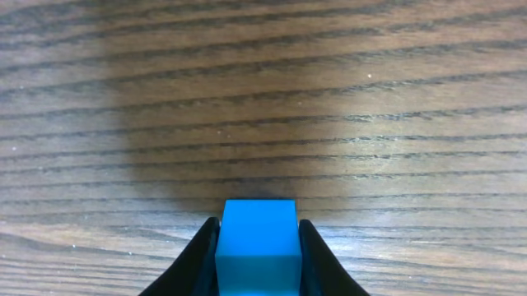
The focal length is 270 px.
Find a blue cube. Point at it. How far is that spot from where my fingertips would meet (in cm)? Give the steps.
Where the fingertips would meet: pixel (263, 233), depth ≈ 9.9 cm
Blue cube: pixel (258, 252), depth ≈ 7.8 cm
Forward = object depth − fingertip depth = 7.8 − 9.9 = -2.1 cm
Right of the fingertips ≈ -0.1 cm
Down from the fingertips ≈ -0.1 cm
Straight-line distance = √(forward² + right² + down²) = √((-2.1)² + (-0.1)² + (-0.1)²) = 2.1 cm
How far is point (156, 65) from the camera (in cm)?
8.4
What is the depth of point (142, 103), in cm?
9.0
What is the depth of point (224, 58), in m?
0.082
